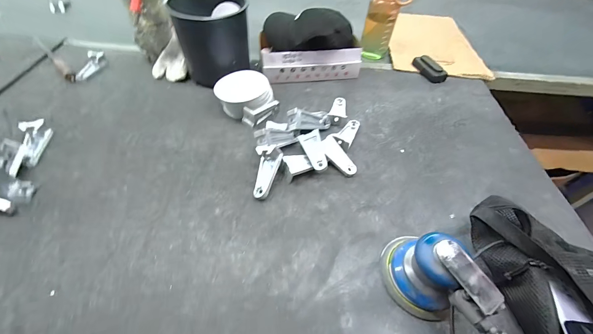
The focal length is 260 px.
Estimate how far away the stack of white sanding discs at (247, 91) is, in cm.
61.2
